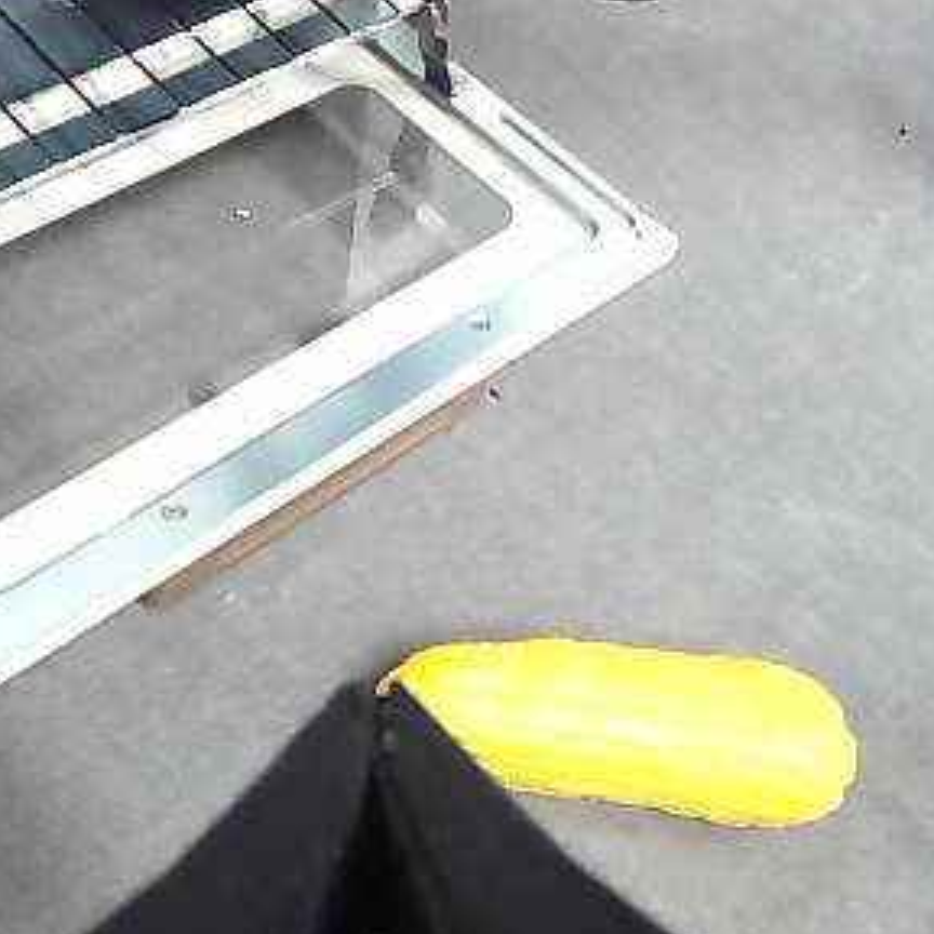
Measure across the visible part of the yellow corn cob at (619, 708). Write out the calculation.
True size ≈ 4.2 cm
Edge pixels: (611, 798), (625, 646)
Apparent size = √((625 − 611)² + (798 − 646)²) = 153 px
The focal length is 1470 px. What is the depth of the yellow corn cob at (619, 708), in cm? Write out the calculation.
Distance from the camera = focal length × true size / apparent size = 1470 × 4.2 / 153 = 40.4 cm
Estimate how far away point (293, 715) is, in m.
0.428
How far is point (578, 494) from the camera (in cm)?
49.1
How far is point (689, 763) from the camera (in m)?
0.400
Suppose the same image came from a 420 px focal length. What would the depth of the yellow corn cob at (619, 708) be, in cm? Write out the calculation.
Distance from the camera = focal length × true size / apparent size = 420 × 4.2 / 153 = 11.5 cm
